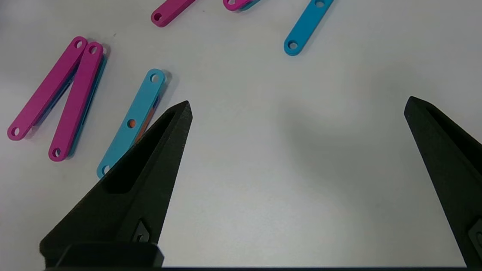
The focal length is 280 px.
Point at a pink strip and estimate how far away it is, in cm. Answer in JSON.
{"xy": [90, 63], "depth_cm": 29.2}
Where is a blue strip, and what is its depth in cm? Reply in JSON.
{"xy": [310, 20], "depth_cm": 27.1}
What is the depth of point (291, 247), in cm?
24.1
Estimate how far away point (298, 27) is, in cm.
27.0
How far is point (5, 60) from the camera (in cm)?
32.3
